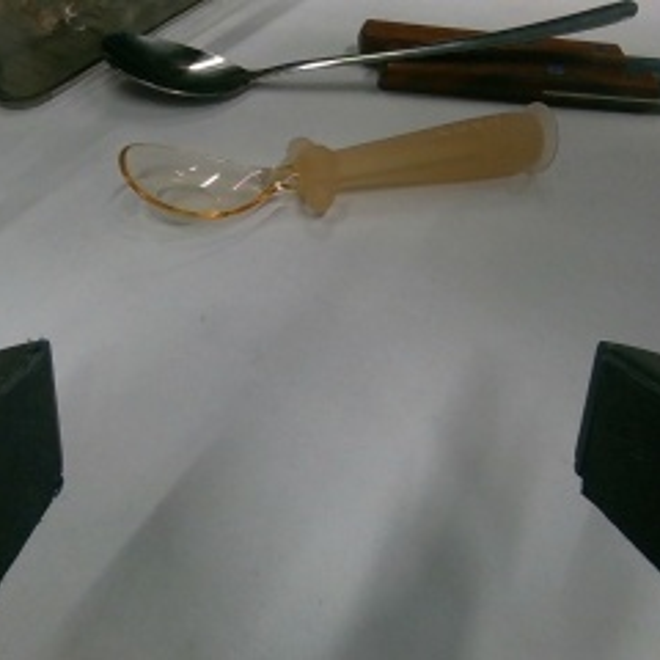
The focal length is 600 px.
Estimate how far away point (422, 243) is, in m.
0.171
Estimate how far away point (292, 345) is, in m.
0.148
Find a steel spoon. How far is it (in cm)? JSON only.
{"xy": [180, 70], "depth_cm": 19.6}
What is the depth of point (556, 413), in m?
0.139
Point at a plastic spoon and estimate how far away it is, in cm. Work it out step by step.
Location: (191, 185)
Endpoints: (133, 188), (554, 146)
Apparent span = √((554 - 133)² + (188 - 146)²) = 423 px
Actual span ≈ 12.8 cm
Depth = focal length × actual span / apparent span = 600 × 12.8 / 423 = 18.2 cm
